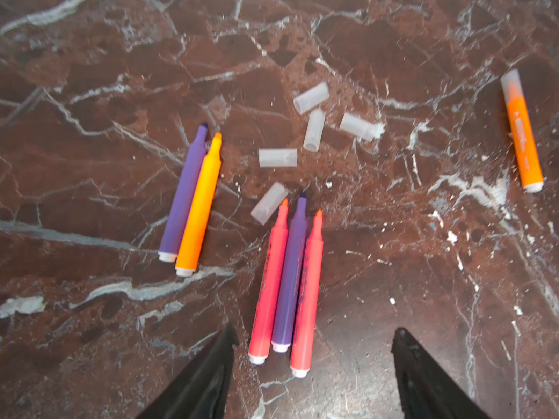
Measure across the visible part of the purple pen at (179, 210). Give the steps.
Actual size ≈ 12.2 cm
Edges: (165, 261), (204, 122)
Size in pixels = √((204 - 165)² + (261 - 122)²) = 144 px
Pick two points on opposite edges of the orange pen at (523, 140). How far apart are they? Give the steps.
Actual size ≈ 13.6 cm
Edges: (508, 72), (535, 192)
Size in pixels = √((535 - 508)² + (192 - 72)²) = 123 px
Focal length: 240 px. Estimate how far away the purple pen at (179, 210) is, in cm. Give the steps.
Depth = focal length × actual size / size in pixels = 240 × 12.2 / 144 = 20.3 cm
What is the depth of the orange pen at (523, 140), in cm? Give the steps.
Depth = focal length × actual size / size in pixels = 240 × 13.6 / 123 = 26.5 cm
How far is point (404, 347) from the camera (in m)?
0.082
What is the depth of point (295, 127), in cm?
24.2
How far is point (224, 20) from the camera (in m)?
0.269
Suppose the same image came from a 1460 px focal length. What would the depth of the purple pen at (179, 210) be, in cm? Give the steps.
Depth = focal length × actual size / size in pixels = 1460 × 12.2 / 144 = 123.7 cm
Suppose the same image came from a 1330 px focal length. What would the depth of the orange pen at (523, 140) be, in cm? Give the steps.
Depth = focal length × actual size / size in pixels = 1330 × 13.6 / 123 = 147.1 cm
